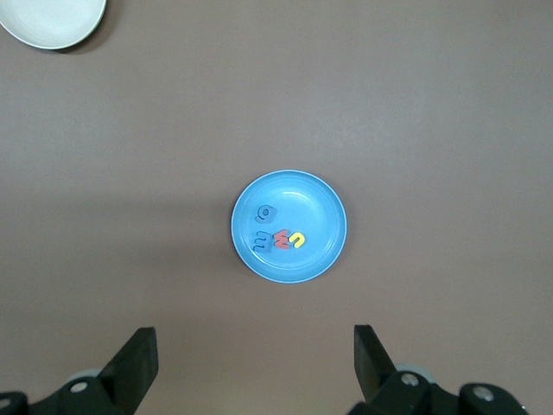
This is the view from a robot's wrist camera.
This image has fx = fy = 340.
Input: Let me know the depth of the blue plate. [meters]
Output: 0.587 meters.
Input: What does the blue plate measure across, in meters?
Output: 0.197 meters.
